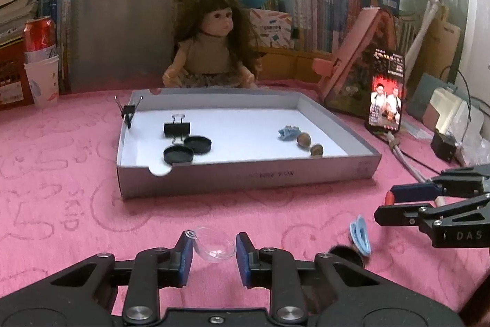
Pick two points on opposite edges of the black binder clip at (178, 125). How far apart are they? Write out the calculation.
Actual size ~ 3.3 cm
Edges: (164, 125), (189, 125)
Size in pixels = 189 - 164 = 25 px
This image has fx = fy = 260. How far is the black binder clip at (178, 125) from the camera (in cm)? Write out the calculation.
Distance from the camera = focal length * actual size / size in pixels = 260 * 3.3 / 25 = 34.3 cm
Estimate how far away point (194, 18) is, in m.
0.425
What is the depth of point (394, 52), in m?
0.380
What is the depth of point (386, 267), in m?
0.181
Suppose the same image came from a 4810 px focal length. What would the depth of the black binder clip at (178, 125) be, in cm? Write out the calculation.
Distance from the camera = focal length * actual size / size in pixels = 4810 * 3.3 / 25 = 634.9 cm
